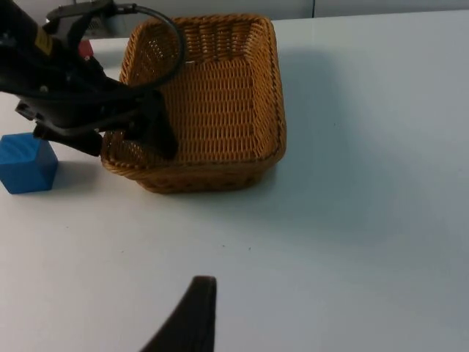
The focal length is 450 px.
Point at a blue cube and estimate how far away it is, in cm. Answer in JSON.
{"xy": [26, 163], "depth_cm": 50.0}
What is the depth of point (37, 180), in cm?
52.2
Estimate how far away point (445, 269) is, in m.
0.432
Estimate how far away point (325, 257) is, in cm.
45.0
